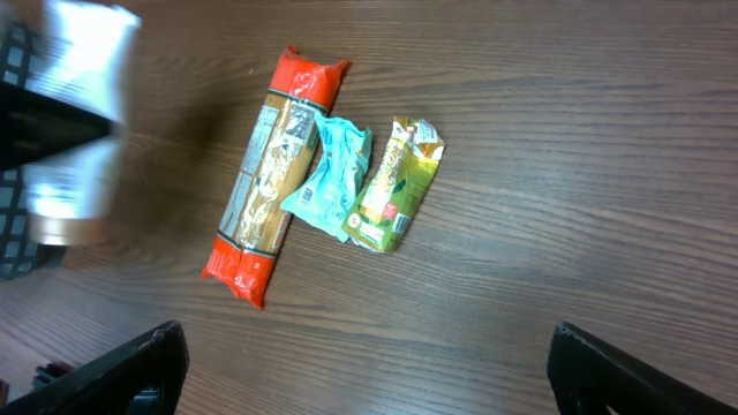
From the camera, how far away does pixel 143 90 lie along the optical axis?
56.3 cm

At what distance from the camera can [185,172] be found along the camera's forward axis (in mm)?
517

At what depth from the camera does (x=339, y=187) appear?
40.6cm

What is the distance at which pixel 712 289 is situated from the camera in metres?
0.312

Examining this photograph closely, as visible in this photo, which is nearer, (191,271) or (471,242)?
(471,242)

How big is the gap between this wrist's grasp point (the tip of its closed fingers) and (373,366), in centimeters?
33.5

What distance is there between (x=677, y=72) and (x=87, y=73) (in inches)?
20.68

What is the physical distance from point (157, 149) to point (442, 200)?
41.6 cm

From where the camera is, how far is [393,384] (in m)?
0.390

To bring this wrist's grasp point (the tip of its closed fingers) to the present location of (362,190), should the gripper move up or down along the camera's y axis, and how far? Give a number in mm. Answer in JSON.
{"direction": "up", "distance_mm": 50}

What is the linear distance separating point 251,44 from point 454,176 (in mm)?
330

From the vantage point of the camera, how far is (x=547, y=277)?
35.4cm

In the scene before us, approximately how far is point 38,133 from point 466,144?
377 millimetres

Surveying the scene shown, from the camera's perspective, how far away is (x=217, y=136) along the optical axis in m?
0.505

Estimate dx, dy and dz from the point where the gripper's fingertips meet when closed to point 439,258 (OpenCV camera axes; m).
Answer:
(0.078, 0.021, 0.295)

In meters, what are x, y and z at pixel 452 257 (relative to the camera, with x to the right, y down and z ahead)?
(0.090, 0.054, 0.385)

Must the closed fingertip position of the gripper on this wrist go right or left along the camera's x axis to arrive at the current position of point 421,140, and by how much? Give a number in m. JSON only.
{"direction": "right", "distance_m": 0.056}

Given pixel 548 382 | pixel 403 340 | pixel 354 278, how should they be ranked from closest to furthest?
pixel 548 382 < pixel 403 340 < pixel 354 278

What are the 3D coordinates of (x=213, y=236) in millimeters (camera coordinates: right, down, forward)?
(-198, 41, 488)

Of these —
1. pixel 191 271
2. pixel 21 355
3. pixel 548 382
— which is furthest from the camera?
pixel 21 355

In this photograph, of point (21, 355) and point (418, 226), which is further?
point (21, 355)

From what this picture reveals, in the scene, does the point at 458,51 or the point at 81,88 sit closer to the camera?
the point at 81,88

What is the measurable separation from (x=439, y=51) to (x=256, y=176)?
251 millimetres

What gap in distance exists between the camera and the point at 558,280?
0.350m

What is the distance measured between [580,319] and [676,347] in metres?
0.074

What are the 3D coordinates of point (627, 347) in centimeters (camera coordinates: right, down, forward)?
(23.1, 12.5, 32.6)

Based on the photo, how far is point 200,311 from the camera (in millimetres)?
483
